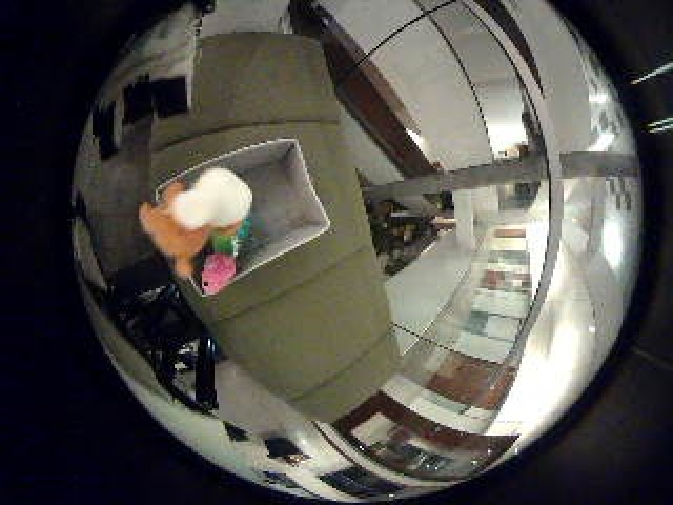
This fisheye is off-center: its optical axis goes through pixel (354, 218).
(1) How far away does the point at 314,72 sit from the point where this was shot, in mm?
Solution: Estimated at 530 mm.
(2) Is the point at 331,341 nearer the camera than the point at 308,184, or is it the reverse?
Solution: the point at 308,184
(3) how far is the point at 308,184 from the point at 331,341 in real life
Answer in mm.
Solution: Roughly 659 mm.
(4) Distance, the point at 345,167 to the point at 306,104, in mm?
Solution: Estimated: 304 mm.
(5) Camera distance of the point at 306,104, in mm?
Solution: Close to 522 mm.
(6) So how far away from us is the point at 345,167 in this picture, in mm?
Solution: 639 mm.
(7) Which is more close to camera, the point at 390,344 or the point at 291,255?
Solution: The point at 291,255 is nearer the lens.
